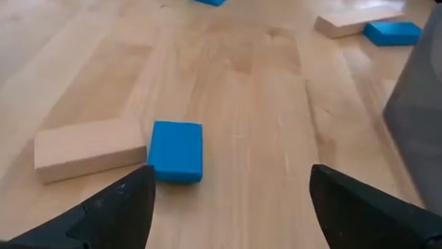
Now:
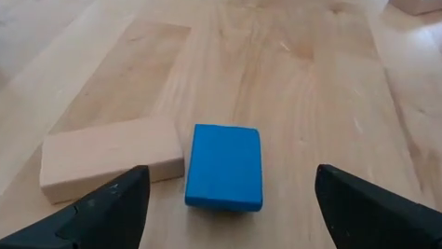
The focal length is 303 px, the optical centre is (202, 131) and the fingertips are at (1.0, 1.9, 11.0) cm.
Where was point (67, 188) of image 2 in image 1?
[57, 169]
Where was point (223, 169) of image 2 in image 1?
[174, 151]
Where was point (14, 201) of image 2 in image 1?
[12, 182]
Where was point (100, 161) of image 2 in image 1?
[82, 149]
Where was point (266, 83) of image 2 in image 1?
[212, 91]
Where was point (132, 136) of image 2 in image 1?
[106, 131]
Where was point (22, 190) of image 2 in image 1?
[17, 174]
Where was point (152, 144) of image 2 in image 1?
[121, 136]
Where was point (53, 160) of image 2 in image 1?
[44, 149]
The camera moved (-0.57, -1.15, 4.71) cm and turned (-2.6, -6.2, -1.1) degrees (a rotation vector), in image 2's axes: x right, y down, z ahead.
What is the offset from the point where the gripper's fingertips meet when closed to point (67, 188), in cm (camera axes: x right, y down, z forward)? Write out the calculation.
Same point in image 1: (57, 169)
Lens distortion: small
With the camera's turn undone = (57, 169) rotated by (2.6, 6.2, 1.1) degrees = (95, 151)
Parallax in y = 151 - 188 = -37 px
Pixels from centre = 151 - 131 = 20 px
Depth = (focal length * move down - pixels from centre * move ahead) / parallax = (303 * (-1.15) - 20 * 4.71) / (-37) = (-348.45 - 94.2) / (-37) = -442.65 / (-37) = 12.0 cm
Right of the camera = (x - centre x) * depth / focal length = (67 - 202) * 12.0 / 303 = -5.3 cm
Down from the camera = (y - centre y) * depth / focal length = (188 - 131) * 12.0 / 303 = 2.3 cm
From the fingertips = (right, down, depth) - fingertips = (-5.3, 2.3, 12.0) - (1.0, 1.9, 11.0) = (-6.3, 0.4, 1.0) cm
Would the fingertips close on that exact spot? no
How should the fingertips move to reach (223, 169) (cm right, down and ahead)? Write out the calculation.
Same point in image 1: (174, 151)
Lens distortion: small
With the camera's turn undone = (174, 151) rotated by (2.6, 6.2, 1.1) degrees = (207, 137)
Parallax in y = 137 - 169 = -32 px
Pixels from centre = 137 - 131 = 6 px
Depth = (focal length * move down - pixels from centre * move ahead) / parallax = (303 * (-1.15) - 6 * 4.71) / (-32) = (-348.45 - 28.26) / (-32) = -376.71 / (-32) = 11.8 cm
Right of the camera = (x - centre x) * depth / focal length = (223 - 202) * 11.8 / 303 = 0.8 cm
Down from the camera = (y - centre y) * depth / focal length = (169 - 131) * 11.8 / 303 = 1.5 cm
From the fingertips = (right, down, depth) - fingertips = (0.8, 1.5, 11.8) - (1.0, 1.9, 11.0) = (-0.2, -0.4, 0.8) cm
Would the fingertips close on that exact spot? maybe
